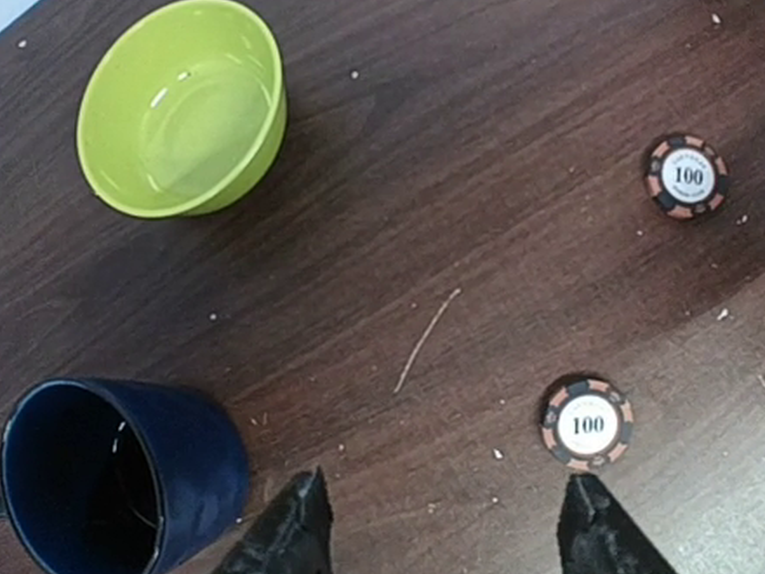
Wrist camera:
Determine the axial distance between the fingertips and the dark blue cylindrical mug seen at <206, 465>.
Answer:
Roughly 83mm.
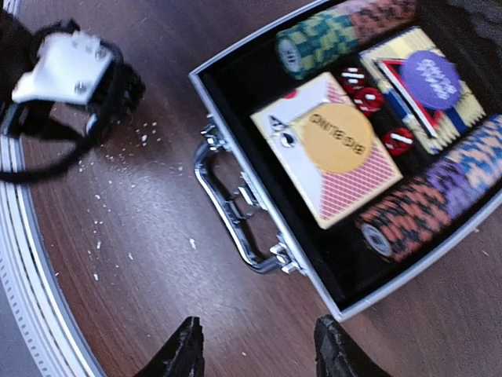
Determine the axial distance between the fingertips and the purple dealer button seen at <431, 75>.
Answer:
Roughly 102mm.
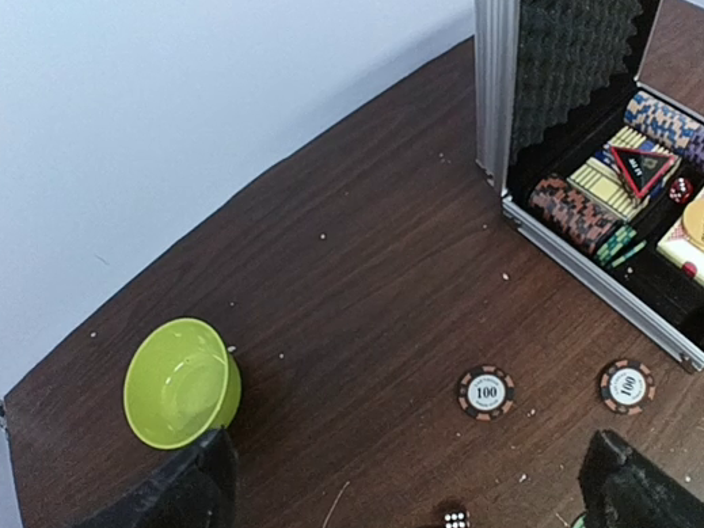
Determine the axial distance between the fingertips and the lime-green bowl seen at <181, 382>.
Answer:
Roughly 209mm.
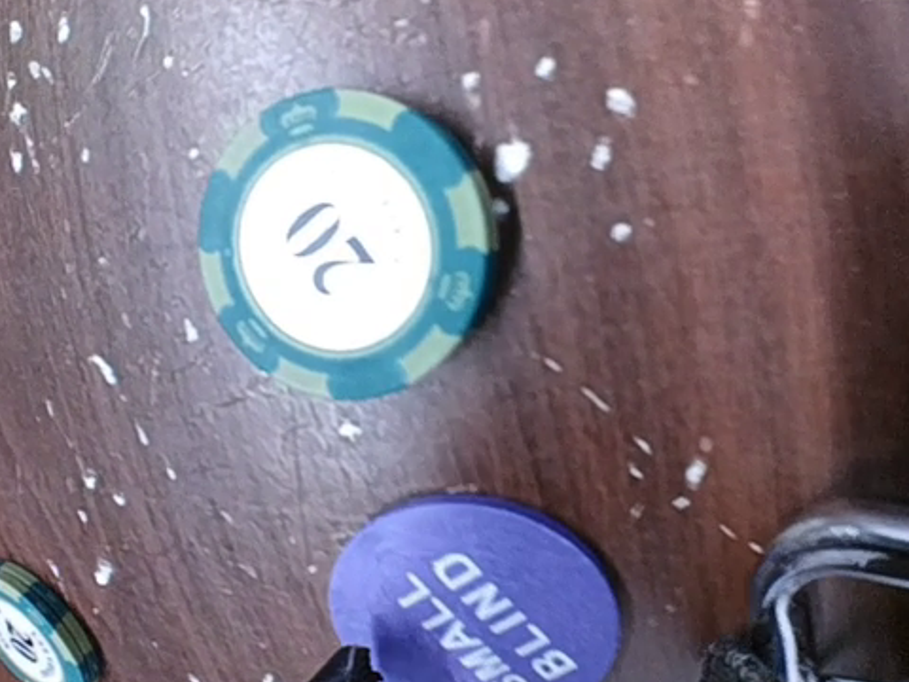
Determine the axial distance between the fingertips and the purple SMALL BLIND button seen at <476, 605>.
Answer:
Roughly 6mm.
